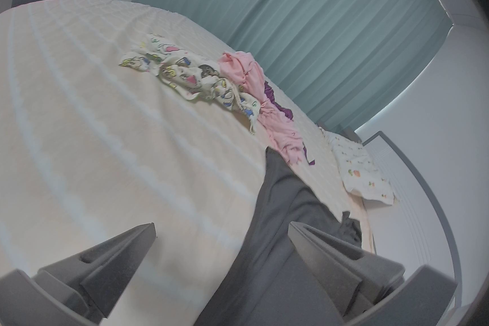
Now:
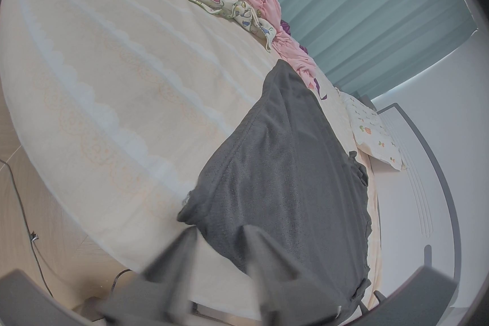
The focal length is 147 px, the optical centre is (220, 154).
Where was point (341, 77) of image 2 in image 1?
[323, 113]
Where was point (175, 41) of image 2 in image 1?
[139, 191]
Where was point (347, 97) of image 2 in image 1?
[333, 136]
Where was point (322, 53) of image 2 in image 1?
[304, 91]
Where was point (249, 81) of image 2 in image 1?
[232, 211]
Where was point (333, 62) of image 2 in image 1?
[315, 100]
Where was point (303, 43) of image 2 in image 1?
[284, 84]
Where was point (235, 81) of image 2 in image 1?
[215, 226]
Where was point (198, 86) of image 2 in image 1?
[173, 263]
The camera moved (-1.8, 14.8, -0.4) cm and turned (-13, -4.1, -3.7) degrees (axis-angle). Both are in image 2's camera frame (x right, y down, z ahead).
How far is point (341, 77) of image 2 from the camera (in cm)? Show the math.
In image 1: (323, 113)
Lens distortion: too large to triangulate
Estimated depth ≈ 114.9 cm
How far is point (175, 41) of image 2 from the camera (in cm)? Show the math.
In image 1: (139, 191)
Lens distortion: too large to triangulate
Estimated depth ≈ 15.8 cm
